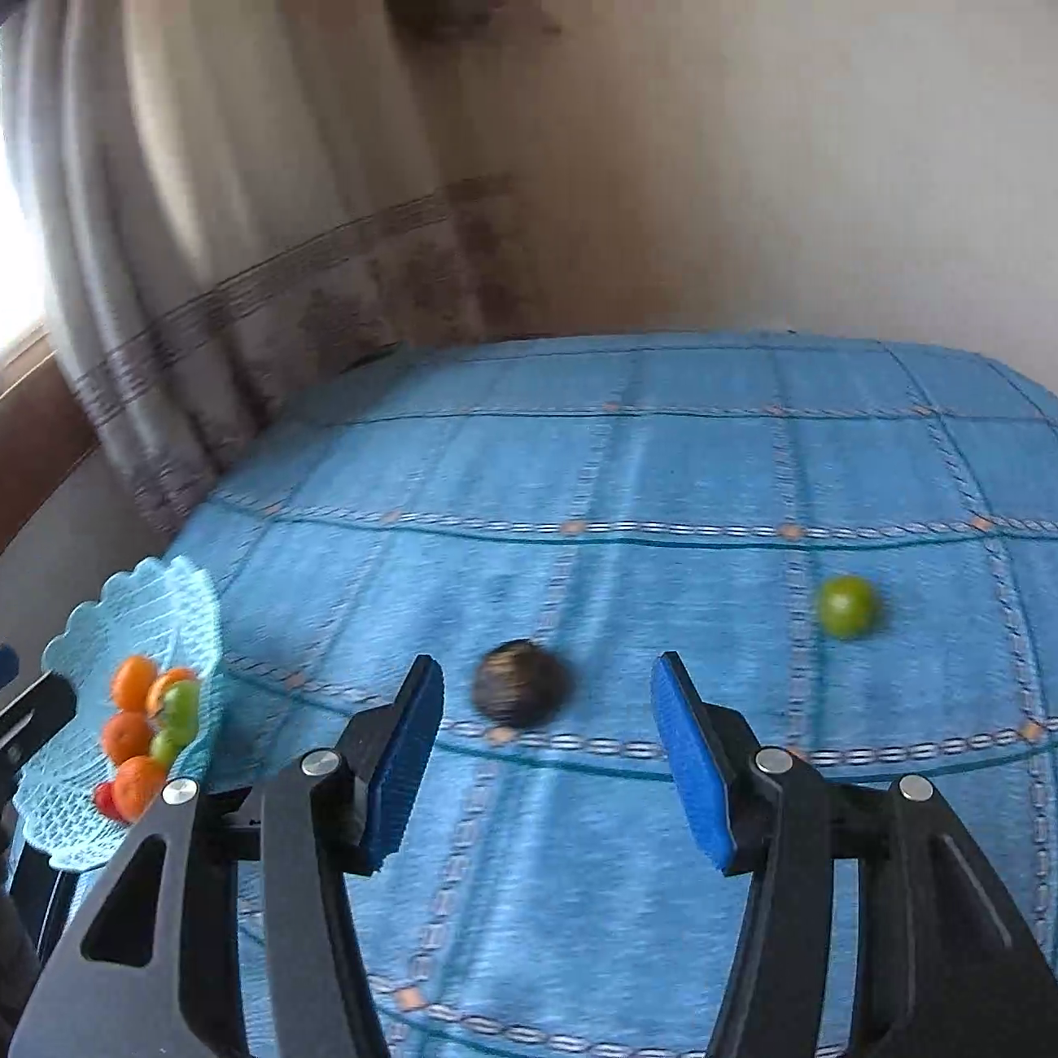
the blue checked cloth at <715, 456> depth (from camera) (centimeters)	31.0
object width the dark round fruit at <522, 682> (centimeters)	3.9
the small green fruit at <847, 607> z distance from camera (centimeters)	19.2
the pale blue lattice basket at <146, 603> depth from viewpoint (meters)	0.264
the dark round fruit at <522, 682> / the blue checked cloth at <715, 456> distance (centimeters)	19.6
